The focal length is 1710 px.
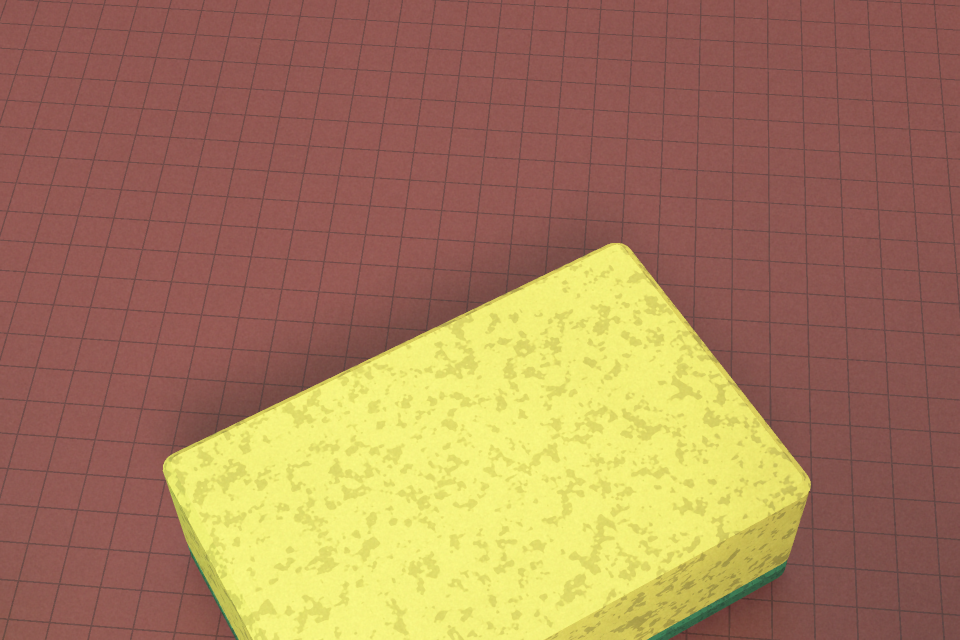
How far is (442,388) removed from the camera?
0.352 meters

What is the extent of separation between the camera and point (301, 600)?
32.6 centimetres

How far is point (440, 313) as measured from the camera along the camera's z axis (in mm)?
411

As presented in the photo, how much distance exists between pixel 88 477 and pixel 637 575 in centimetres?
13.3

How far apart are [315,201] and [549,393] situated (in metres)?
0.107

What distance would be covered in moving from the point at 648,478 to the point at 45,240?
17.3cm

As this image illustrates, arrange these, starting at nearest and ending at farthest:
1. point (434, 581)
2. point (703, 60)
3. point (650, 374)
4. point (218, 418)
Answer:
1. point (434, 581)
2. point (650, 374)
3. point (218, 418)
4. point (703, 60)

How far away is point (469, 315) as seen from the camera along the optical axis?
0.362 meters

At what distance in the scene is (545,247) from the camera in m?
0.421

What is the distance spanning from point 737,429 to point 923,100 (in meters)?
0.144

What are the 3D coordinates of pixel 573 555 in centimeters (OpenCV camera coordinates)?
(1.8, 4.6, 33.0)

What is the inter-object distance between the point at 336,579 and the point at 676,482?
7.0cm

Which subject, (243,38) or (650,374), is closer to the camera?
(650,374)

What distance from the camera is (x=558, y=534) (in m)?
0.333

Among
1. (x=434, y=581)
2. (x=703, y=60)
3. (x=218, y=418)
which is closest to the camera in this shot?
(x=434, y=581)

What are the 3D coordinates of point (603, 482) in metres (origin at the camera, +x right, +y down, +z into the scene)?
(0.025, 0.032, 0.339)

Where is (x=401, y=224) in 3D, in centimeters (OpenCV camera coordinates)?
(-2.0, -2.4, 42.6)

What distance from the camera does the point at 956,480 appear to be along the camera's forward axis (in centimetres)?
38.4

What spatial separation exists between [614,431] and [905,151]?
13.9 centimetres

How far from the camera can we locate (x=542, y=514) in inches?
13.20

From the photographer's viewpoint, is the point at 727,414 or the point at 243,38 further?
the point at 243,38

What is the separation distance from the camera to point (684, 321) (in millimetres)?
362
